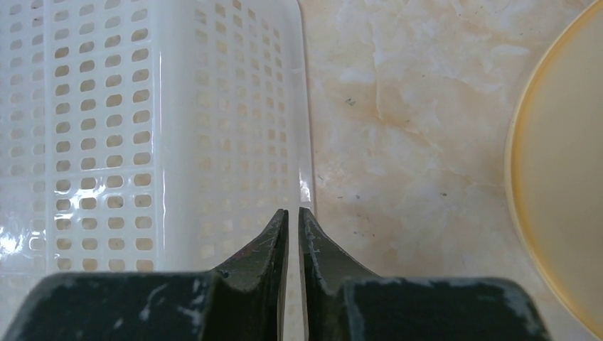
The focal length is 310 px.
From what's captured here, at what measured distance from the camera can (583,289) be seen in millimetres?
160

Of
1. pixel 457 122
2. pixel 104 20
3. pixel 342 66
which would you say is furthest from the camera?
pixel 342 66

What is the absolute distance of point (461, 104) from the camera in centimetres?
19.6

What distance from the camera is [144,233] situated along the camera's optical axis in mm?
134

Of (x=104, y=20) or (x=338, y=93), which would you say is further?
(x=338, y=93)

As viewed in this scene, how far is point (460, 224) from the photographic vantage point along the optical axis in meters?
0.194

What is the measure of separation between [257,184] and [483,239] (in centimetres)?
14.4

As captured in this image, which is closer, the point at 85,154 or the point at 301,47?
the point at 85,154

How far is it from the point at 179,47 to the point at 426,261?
18.7cm

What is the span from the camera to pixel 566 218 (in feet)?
0.530

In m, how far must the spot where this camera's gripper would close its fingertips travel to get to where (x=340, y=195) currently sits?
0.072

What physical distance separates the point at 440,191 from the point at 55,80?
222mm

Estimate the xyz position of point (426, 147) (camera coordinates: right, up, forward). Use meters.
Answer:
(0.081, 0.017, 0.201)

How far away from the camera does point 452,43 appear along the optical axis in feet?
0.652

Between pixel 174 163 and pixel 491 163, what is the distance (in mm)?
183

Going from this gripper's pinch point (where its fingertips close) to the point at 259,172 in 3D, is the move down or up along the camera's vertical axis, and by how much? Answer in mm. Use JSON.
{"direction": "up", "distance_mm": 21}

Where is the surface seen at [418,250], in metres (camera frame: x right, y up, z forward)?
(0.076, -0.051, 0.200)

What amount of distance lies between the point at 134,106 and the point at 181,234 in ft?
0.200

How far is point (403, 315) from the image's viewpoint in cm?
3.2

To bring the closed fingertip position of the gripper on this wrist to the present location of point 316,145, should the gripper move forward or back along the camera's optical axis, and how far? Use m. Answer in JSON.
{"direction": "forward", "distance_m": 0.071}

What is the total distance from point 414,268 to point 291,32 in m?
0.186

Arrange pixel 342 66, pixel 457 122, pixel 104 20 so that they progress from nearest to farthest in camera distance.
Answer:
1. pixel 104 20
2. pixel 457 122
3. pixel 342 66

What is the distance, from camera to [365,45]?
213 mm

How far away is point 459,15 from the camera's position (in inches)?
7.81

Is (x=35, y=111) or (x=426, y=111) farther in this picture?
(x=426, y=111)

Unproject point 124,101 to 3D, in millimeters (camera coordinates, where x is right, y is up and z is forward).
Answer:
(-80, 32, 138)

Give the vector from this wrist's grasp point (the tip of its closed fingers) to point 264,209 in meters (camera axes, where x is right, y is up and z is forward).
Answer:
(-0.018, -0.001, 0.032)
